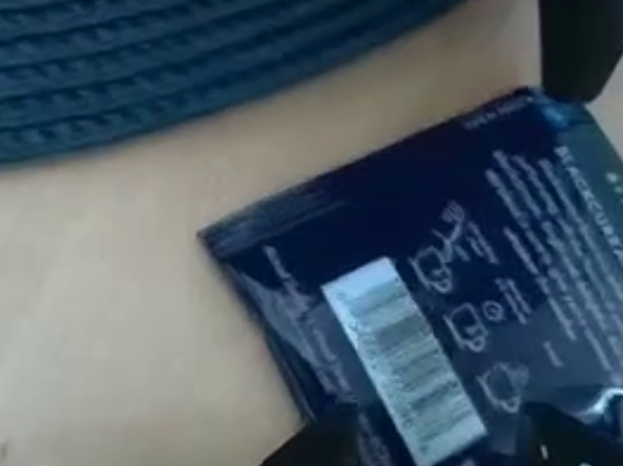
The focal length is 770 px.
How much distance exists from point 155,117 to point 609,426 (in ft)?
0.29

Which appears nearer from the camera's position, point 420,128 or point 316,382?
point 316,382

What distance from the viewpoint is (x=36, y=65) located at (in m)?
0.13

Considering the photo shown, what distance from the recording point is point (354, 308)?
0.12m

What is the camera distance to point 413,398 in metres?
0.12

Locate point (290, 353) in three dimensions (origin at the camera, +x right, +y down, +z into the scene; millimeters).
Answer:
(-3, 19, 117)

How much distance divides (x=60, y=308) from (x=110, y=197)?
1.9cm

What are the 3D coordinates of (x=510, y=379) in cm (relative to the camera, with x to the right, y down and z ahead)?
(3.2, 2.3, 11.9)

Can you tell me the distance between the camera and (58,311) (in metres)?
0.12

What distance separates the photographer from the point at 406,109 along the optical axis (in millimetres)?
143

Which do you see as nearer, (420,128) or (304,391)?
(304,391)

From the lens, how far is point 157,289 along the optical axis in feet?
0.39

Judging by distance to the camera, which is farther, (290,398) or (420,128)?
(420,128)

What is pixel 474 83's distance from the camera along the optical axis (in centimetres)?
14.7

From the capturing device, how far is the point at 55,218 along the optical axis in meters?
0.12

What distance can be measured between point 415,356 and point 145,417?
0.04 m

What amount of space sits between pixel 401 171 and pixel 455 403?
4.0cm

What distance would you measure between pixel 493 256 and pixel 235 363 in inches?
1.80

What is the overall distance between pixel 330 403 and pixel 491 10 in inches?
3.38

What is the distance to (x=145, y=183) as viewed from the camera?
0.12 m

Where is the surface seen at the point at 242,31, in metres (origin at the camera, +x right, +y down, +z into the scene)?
(-0.012, -0.035, 0.137)
